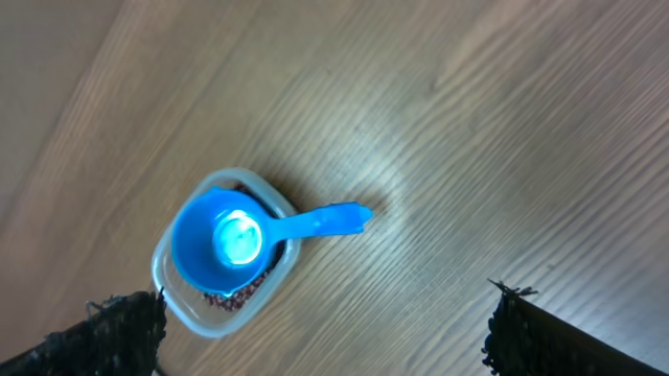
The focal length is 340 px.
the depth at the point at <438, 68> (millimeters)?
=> Its depth is about 325 millimeters.
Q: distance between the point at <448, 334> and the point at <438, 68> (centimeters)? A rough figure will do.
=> Approximately 26 centimeters.
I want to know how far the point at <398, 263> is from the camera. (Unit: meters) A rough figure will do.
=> It's about 0.34 meters away.
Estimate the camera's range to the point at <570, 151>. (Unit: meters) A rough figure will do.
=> It's roughly 0.30 meters from the lens.
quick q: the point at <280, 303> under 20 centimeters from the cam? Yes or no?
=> no
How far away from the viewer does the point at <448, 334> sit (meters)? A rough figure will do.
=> Around 0.33 meters.
